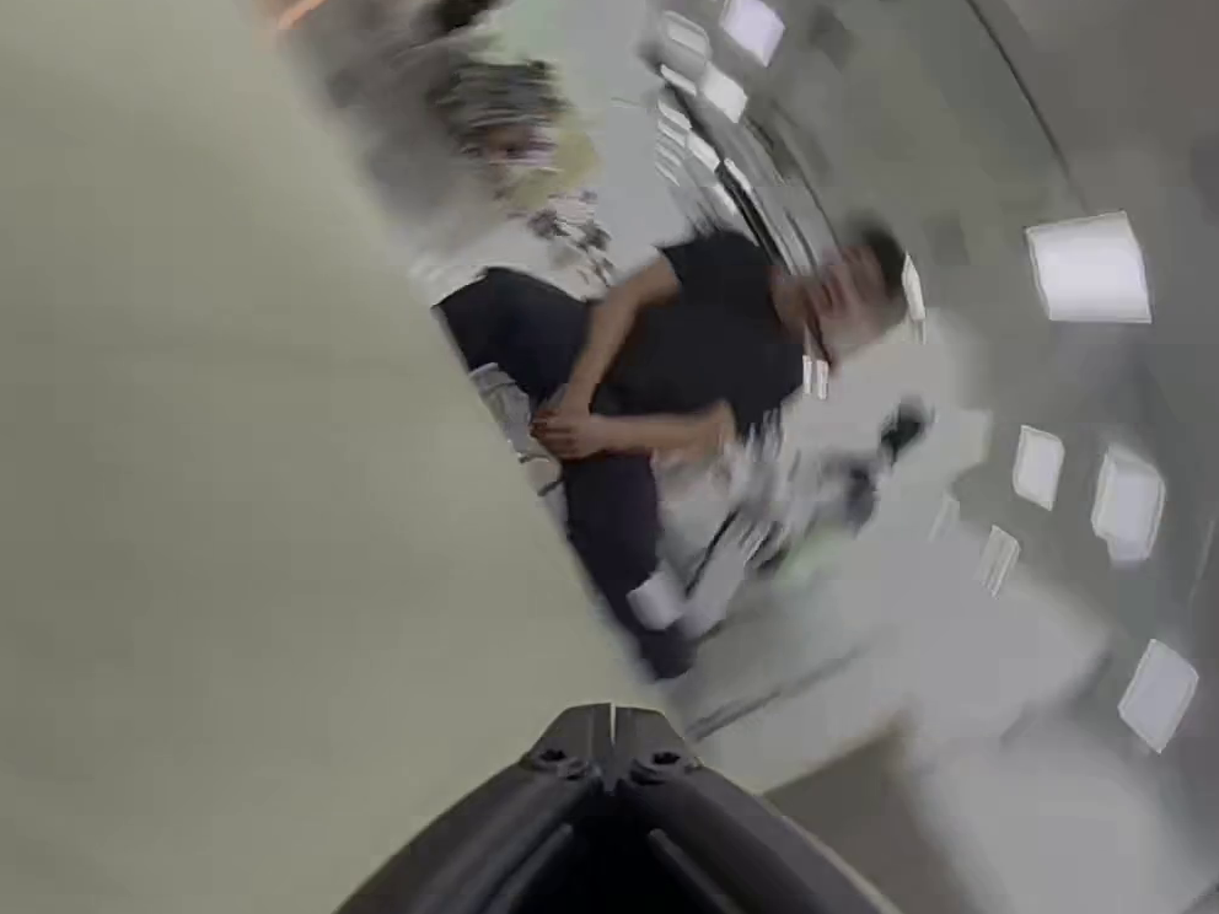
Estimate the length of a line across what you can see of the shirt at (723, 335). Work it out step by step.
True span ≈ 40.6 cm
Edge pixels: (687, 414), (762, 251)
Apparent span = sqrt((762 - 687)^2 + (414 - 251)^2) = 179 px
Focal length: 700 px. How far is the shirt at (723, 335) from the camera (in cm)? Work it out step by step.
Distance from the camera = focal length * true span / apparent span = 700 * 40.6 / 179 = 158.8 cm
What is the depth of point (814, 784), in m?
1.03
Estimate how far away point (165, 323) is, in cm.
37.5
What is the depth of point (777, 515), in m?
2.49
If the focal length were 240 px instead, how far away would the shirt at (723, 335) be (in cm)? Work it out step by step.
Distance from the camera = focal length * true span / apparent span = 240 * 40.6 / 179 = 54.4 cm
